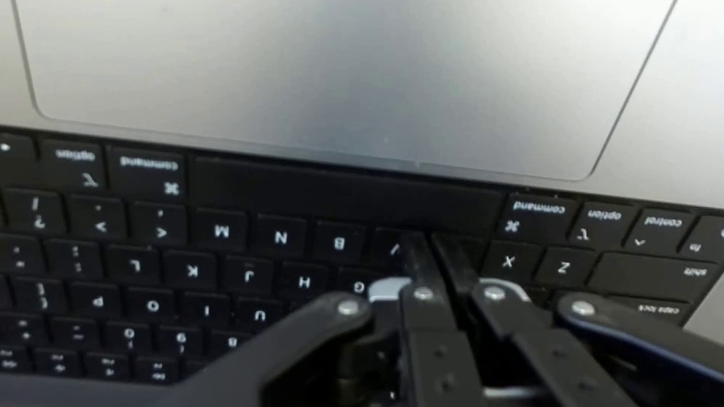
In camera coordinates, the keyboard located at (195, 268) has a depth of 17.6 cm.
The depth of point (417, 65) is 14.2 cm.
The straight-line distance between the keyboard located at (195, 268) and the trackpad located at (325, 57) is 8.4 cm.
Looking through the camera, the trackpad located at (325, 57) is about 14.0 cm away.
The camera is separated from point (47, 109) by 14.2 cm.
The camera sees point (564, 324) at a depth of 12.4 cm.
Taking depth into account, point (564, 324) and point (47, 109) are 14.3 cm apart.
